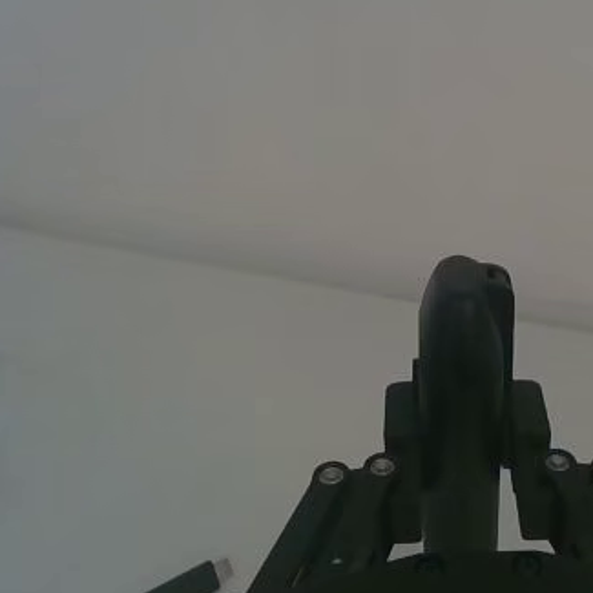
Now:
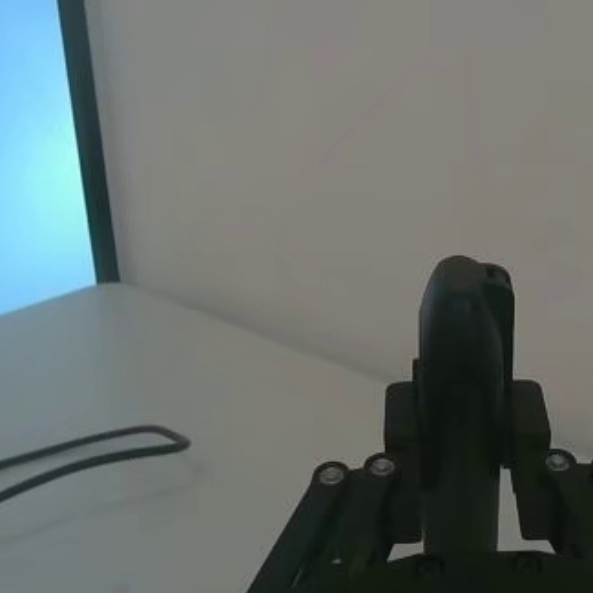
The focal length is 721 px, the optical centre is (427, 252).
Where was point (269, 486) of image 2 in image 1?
[69, 353]
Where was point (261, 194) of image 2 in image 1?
[33, 100]
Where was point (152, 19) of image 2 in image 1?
out of view
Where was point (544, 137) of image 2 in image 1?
[292, 22]
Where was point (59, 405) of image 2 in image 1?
out of view
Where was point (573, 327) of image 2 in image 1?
[337, 190]
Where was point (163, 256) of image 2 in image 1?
out of view
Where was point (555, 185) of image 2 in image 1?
[307, 64]
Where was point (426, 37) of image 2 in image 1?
out of view
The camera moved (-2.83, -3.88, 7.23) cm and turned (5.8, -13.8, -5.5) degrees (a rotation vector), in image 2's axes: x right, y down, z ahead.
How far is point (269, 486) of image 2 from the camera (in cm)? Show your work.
Same point in image 1: (69, 353)
Lens distortion: small
With the camera's turn undone = (69, 353) rotated by (-5.8, 13.8, 5.5) degrees = (251, 392)
Parallax in y = 392 - 486 = -94 px
Pixels from centre = 392 - 252 = 140 px
Depth = (focal length * move down - pixels from centre * move ahead) / parallax = (721 * (-3.88) - 140 * 7.23) / (-94) = (-2797.48 - 1012.2) / (-94) = -3809.68 / (-94) = 40.5 cm
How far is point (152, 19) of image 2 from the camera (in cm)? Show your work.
Same point in image 1: out of view, so can't triangulate
Estimated depth: about 63.3 cm
